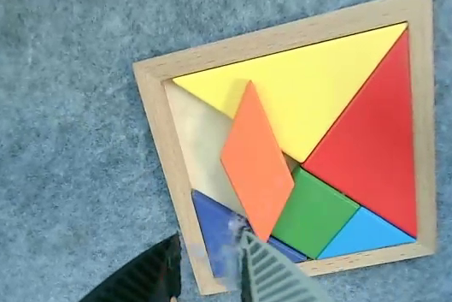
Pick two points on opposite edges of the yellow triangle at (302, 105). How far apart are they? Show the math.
Physical size ≈ 4.3 cm
Edges: (289, 50), (313, 148)
Size in the image = √((313 − 289)² + (148 − 50)²) = 101 px
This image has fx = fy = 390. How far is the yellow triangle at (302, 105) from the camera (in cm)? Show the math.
Distance = focal length × physical size / size in the image = 390 × 4.3 / 101 = 16.6 cm
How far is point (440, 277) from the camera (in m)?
0.21
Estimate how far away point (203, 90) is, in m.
0.17
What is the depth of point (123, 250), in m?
0.21
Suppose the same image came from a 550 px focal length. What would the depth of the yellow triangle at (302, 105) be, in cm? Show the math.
Distance = focal length × physical size / size in the image = 550 × 4.3 / 101 = 23.4 cm
